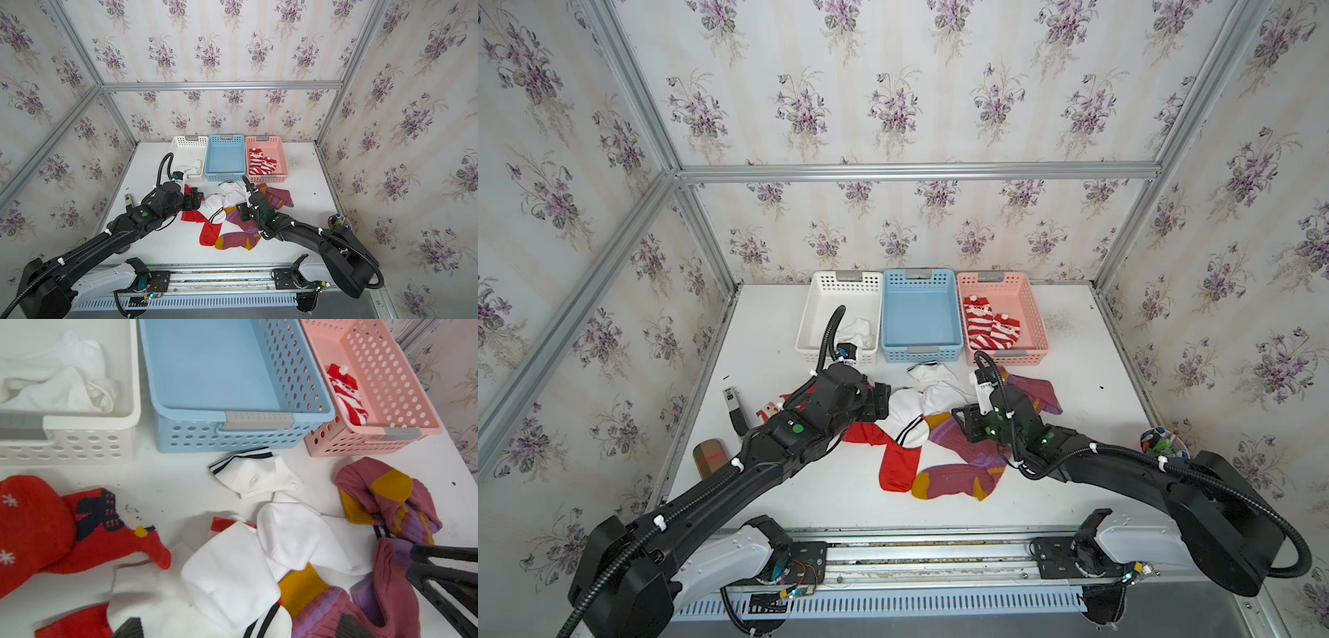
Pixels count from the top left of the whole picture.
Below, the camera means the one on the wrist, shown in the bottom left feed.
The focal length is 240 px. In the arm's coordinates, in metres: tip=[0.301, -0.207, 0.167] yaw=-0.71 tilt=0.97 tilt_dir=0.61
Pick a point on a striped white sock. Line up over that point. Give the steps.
Striped white sock: pixel (236, 578)
Going straight down, the gripper lands at: (188, 622)
Offset right in the image: about 0.037 m
Offset up in the image: about 0.033 m
Image right, in the arm's axes = (cos(yaw), sin(yaw)) = (cos(-0.71), sin(-0.71)) = (0.758, -0.652)
Image up, in the arm's axes = (-sin(yaw), cos(yaw)) = (0.652, 0.758)
Move = offset right * image right + offset up * image up = 0.037 * (0.758, -0.652) + 0.033 * (0.652, 0.758) = (0.050, 0.001) m
Target = tip + move = (0.301, -0.207) + (0.050, 0.001) = (0.351, -0.206) m
Length of the move = sqrt(0.050^2 + 0.001^2) = 0.050 m
Lined up before moving (within 0.02 m)? 0.050 >= 0.02, so no
